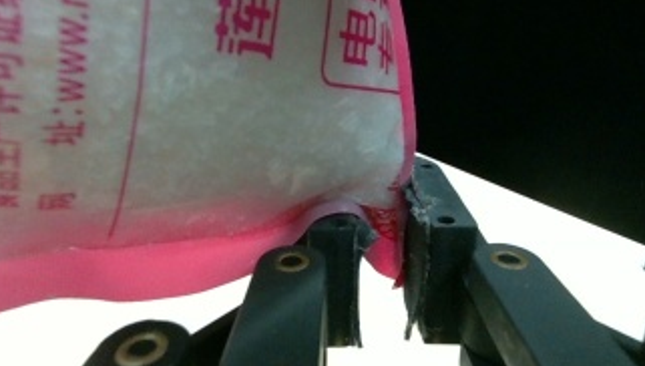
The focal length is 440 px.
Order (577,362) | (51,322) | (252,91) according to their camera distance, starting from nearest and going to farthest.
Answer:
(577,362), (252,91), (51,322)

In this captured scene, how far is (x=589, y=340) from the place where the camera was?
0.054 m

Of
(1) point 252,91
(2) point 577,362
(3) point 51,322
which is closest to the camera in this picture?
(2) point 577,362

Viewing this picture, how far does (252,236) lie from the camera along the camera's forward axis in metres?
0.092

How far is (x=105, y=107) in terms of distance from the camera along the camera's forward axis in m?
0.063

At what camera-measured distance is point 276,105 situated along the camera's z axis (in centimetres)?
7.4

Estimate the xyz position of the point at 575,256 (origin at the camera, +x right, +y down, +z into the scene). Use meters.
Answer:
(0.153, 0.044, 0.260)

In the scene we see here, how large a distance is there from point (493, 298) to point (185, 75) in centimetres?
5.7

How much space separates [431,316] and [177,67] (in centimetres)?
6.2

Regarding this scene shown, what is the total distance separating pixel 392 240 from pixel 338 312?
2.0 cm

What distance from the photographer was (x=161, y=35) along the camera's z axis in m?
0.061

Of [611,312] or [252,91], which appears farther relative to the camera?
[611,312]

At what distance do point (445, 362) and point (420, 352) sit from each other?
0.010 meters

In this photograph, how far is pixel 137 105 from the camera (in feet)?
0.211

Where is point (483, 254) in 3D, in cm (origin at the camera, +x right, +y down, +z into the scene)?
(2.7, 1.2, 7.4)

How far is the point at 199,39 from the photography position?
64 mm

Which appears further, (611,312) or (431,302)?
(611,312)

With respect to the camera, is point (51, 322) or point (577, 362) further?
point (51, 322)

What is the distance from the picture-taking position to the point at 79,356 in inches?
6.68

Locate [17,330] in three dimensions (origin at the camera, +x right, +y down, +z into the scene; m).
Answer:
(-0.119, 0.057, 0.176)

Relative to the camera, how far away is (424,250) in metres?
0.079

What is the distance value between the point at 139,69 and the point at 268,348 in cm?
4.2
